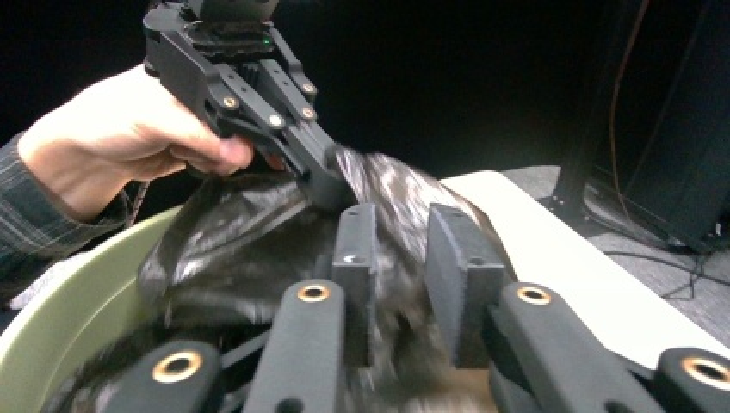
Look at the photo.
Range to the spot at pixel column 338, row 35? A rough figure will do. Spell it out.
one hundred three centimetres
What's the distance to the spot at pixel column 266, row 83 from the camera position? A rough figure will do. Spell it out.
twenty centimetres
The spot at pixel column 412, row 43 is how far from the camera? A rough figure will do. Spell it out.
one hundred ten centimetres
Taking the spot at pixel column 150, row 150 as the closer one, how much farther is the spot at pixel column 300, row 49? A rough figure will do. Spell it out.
eighty-one centimetres
